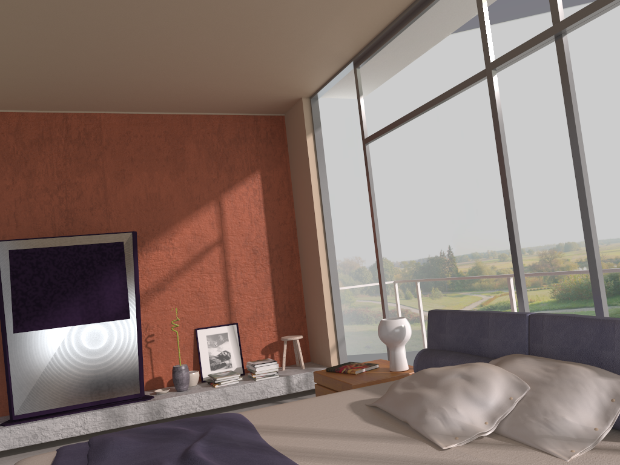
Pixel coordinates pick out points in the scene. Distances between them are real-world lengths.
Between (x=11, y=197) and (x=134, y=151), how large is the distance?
1243mm

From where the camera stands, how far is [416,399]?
2314 mm

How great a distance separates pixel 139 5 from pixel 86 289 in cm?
260

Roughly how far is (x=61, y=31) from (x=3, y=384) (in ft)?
10.6

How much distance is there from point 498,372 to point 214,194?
4.22 meters

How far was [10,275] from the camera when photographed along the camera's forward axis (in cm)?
471

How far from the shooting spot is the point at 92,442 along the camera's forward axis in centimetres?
252

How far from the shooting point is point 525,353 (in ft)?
8.46

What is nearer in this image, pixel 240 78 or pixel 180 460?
pixel 180 460

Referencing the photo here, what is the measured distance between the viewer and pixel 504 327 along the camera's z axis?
273 cm

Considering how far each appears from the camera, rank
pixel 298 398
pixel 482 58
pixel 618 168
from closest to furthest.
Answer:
1. pixel 298 398
2. pixel 618 168
3. pixel 482 58

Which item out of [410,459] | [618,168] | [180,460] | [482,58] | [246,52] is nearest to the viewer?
[410,459]

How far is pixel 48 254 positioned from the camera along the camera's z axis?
15.9 ft

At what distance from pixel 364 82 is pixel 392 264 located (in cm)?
1729

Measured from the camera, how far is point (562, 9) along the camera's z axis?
2852mm

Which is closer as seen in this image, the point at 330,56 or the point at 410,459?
the point at 410,459

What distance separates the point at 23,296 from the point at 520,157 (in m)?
19.8

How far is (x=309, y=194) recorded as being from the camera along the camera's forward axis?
5.80m

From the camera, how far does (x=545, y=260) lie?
20601mm

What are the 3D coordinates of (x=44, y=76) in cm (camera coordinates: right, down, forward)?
(-224, -132, 454)

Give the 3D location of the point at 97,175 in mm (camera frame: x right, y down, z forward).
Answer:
(-2166, -576, 5464)

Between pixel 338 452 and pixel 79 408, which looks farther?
pixel 79 408

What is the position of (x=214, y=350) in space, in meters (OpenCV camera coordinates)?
(-1.01, 1.25, 5.65)
